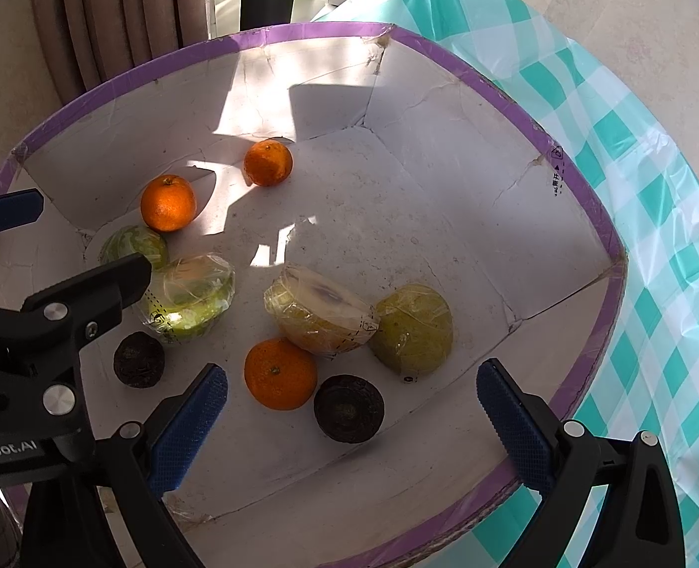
A string stretched from point [616, 276] to point [128, 87] would measure 31 centimetres.
Along the camera's viewing axis, point [474, 108] is 18 centimetres out.
In this image, the depth of point [514, 202] is roughly 19 centimetres.
Looking through the camera, point [128, 87] is about 13 centimetres away.
